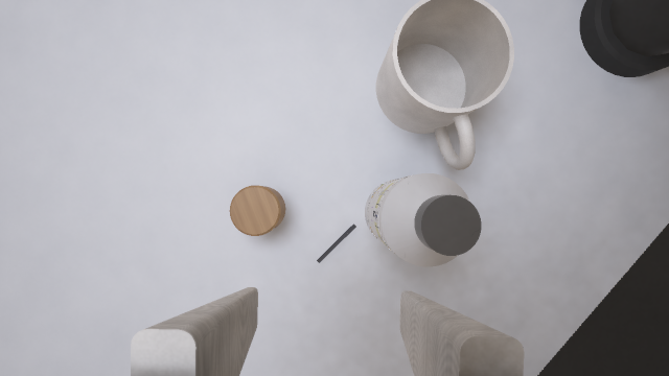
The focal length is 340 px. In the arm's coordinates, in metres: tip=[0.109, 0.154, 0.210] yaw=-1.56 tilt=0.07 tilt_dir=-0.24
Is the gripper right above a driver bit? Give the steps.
Driver bit: at (337, 242)
Spot straight below the gripper: (327, 249)
Gap right in the image ≈ 0.008 m
Gap up in the image ≈ 0.006 m
Image right, in the arm's axes = (cos(yaw), sin(yaw)) = (cos(-1.56), sin(-1.56)) = (0.011, -1.000)
Image up, in the arm's axes = (-sin(yaw), cos(yaw)) = (1.000, 0.011)
Move = gap right × image right + gap up × image up = 0.008 × (0.011, -1.000) + 0.006 × (1.000, 0.011) = (0.006, -0.008) m
Target = tip + move = (0.109, 0.154) + (0.006, -0.008) = (0.115, 0.146) m
Length of the move = √(0.006² + (-0.008)²) = 0.010 m
Lined up (within 0.02 m)? 0.010 < 0.02, so yes
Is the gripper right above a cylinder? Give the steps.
Cylinder: at (257, 210)
Spot straight below the gripper: (327, 249)
Gap right in the image ≈ -0.054 m
Gap up in the image ≈ 0.034 m
Image right, in the arm's axes = (cos(yaw), sin(yaw)) = (cos(-1.56), sin(-1.56)) = (0.011, -1.000)
Image up, in the arm's axes = (-sin(yaw), cos(yaw)) = (1.000, 0.011)
Move = gap right × image right + gap up × image up = -0.054 × (0.011, -1.000) + 0.034 × (1.000, 0.011) = (0.033, 0.054) m
Target = tip + move = (0.109, 0.154) + (0.033, 0.054) = (0.142, 0.208) m
Length of the move = √(0.033² + 0.054²) = 0.063 m
Lined up (within 0.02 m)? 0.063 ≥ 0.02, so no
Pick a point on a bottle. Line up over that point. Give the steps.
Bottle: at (427, 219)
Spot straight below the gripper: (327, 249)
Gap right in the image ≈ 0.047 m
Gap up in the image ≈ 0.034 m
Image right, in the arm's axes = (cos(yaw), sin(yaw)) = (cos(-1.56), sin(-1.56)) = (0.011, -1.000)
Image up, in the arm's axes = (-sin(yaw), cos(yaw)) = (1.000, 0.011)
Move = gap right × image right + gap up × image up = 0.047 × (0.011, -1.000) + 0.034 × (1.000, 0.011) = (0.035, -0.047) m
Target = tip + move = (0.109, 0.154) + (0.035, -0.047) = (0.144, 0.107) m
Length of the move = √(0.035² + (-0.047)²) = 0.059 m
Lined up before the move (within 0.02 m)? 0.059 ≥ 0.02, so no
